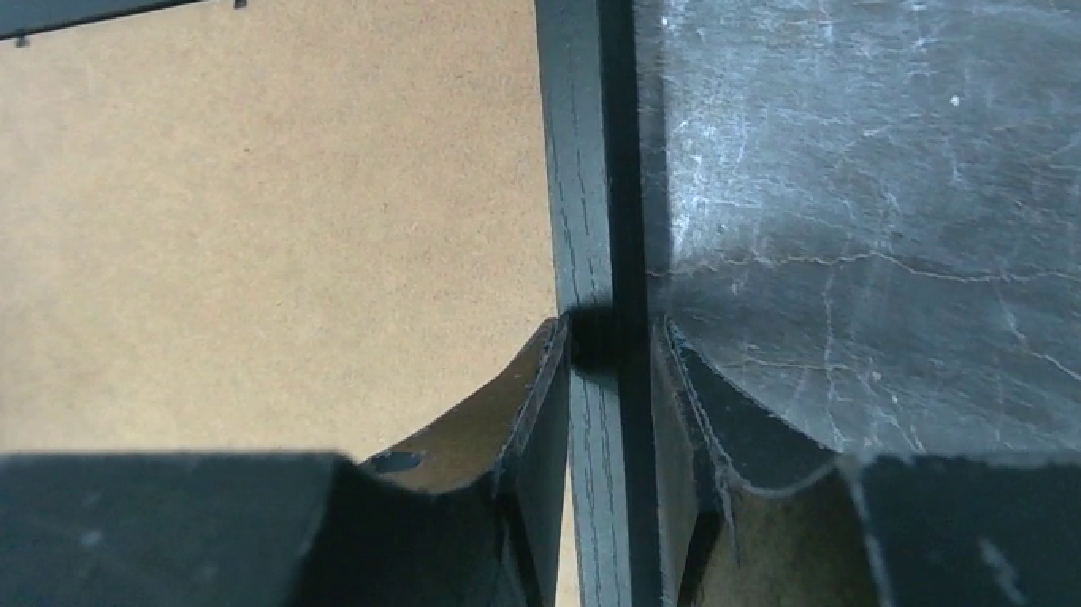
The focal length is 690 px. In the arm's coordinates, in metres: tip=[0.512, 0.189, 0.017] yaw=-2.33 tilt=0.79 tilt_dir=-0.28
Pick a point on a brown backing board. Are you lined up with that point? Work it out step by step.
Brown backing board: pixel (251, 244)
Where the gripper would land if it went straight down: (612, 331)
Error right in the image ≈ -0.124 m
Error up in the image ≈ 0.008 m
Image right, in the arm's axes = (cos(yaw), sin(yaw)) = (cos(-2.33), sin(-2.33)) = (-0.688, -0.725)
Image up, in the arm's axes = (-sin(yaw), cos(yaw)) = (0.725, -0.688)
Move = error right · image right + error up · image up = -0.124 · (-0.688, -0.725) + 0.008 · (0.725, -0.688) = (0.091, 0.084) m
Goal = tip + move = (0.512, 0.189) + (0.091, 0.084) = (0.603, 0.273) m
Distance to move = √(0.091² + 0.084²) = 0.124 m
Lined up (within 0.02 m)? 0.124 ≥ 0.02, so no
